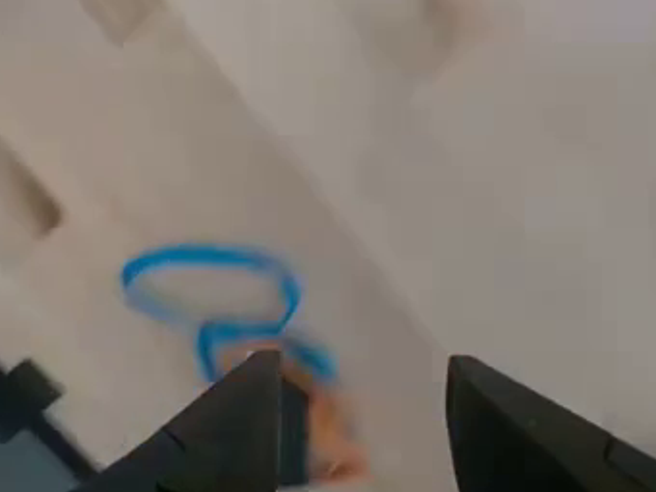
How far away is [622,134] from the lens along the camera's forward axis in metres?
0.207

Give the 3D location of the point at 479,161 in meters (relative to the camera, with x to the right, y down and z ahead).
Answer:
(0.052, -0.029, 0.219)

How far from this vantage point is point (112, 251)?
0.261 m

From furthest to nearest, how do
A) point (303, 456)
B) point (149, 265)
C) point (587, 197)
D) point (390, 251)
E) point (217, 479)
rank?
point (303, 456), point (149, 265), point (390, 251), point (587, 197), point (217, 479)

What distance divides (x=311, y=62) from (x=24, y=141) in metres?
0.123

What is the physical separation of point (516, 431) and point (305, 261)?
172mm

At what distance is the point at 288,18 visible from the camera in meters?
0.213

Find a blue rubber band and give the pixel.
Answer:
[209, 286]

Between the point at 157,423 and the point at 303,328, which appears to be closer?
the point at 303,328

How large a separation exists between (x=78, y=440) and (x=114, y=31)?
199mm

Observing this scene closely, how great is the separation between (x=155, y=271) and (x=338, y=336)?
0.082m

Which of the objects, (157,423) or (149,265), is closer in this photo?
(149,265)

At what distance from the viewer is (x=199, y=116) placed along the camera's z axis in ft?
0.761

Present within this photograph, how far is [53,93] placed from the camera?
9.44 inches

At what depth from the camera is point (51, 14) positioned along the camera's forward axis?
0.228m

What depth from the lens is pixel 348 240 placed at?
23.9 centimetres

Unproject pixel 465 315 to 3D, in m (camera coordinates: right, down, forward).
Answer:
(0.053, 0.027, 0.241)

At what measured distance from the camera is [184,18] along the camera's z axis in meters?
0.220
